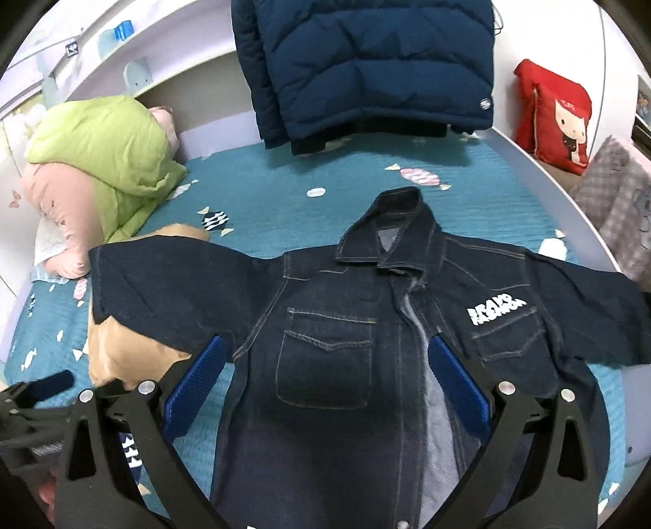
(1) Estimate depth: the point at (274, 463).
Solution: Around 227 millimeters
(2) Check: the point at (413, 363) nearer than 200 millimeters to camera? True or false?
Solution: False
(3) Tell me the distance between the dark denim jacket at (325, 346) and the point at (233, 374).
Solution: Around 143 millimeters
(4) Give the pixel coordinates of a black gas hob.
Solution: Not in this picture
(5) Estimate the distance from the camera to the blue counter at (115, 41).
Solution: Not in this picture
(6) What's the depth of the bed at (264, 191) in this frame?
Solution: Around 621 millimeters
(7) Can you see a blue puffer coat? True or false?
Solution: True
